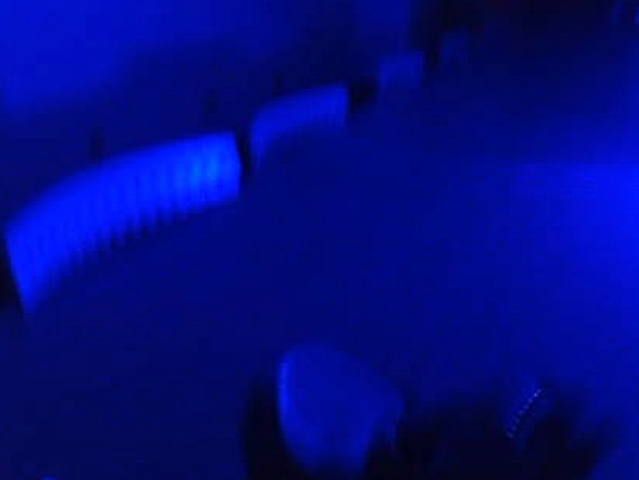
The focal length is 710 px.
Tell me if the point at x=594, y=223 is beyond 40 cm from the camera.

yep

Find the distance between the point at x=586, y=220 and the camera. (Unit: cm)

106 cm

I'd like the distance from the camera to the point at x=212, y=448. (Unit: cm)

57 cm

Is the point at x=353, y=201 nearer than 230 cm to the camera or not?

yep

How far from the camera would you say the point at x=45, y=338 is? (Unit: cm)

74 cm

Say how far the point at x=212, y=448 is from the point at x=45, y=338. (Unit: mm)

260 mm

